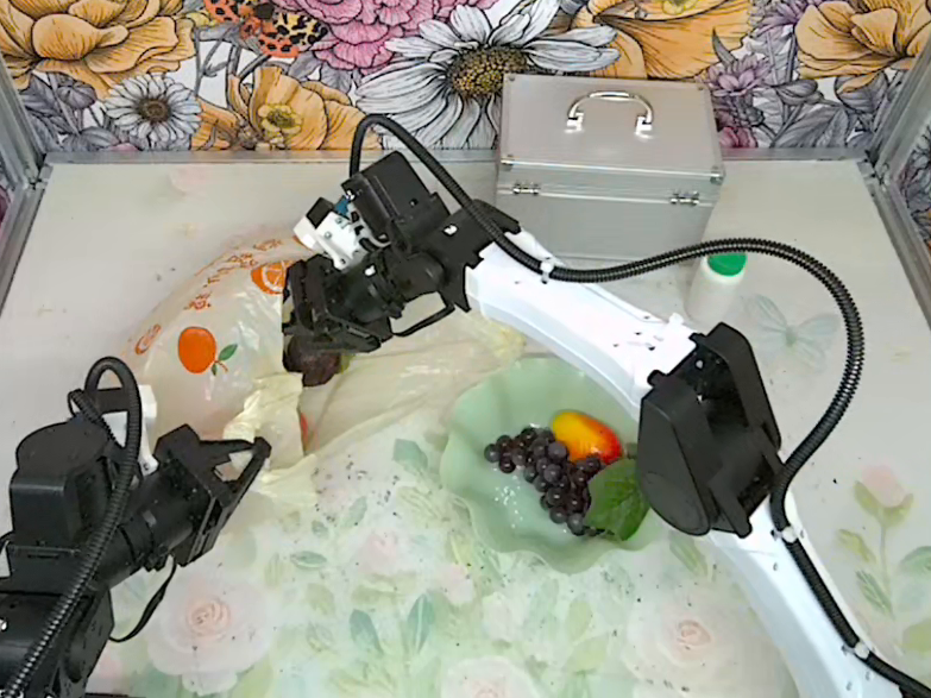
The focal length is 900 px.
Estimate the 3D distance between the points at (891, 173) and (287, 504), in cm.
100.0
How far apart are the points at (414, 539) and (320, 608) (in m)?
0.112
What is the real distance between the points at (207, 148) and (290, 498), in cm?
67.1
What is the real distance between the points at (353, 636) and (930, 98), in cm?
98.0
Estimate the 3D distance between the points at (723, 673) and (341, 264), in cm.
51.2
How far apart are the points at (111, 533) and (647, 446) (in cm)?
37.9
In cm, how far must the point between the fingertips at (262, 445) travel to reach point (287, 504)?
5.5
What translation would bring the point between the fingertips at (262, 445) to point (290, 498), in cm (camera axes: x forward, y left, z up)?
-2.9, -2.9, -3.8
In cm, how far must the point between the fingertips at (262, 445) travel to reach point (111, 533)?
16.5
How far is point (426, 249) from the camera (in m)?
0.737
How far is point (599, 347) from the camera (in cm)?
64.3
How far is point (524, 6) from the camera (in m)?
1.109
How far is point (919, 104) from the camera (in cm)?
119.8
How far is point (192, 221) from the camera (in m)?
1.180
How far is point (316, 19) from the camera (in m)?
1.122
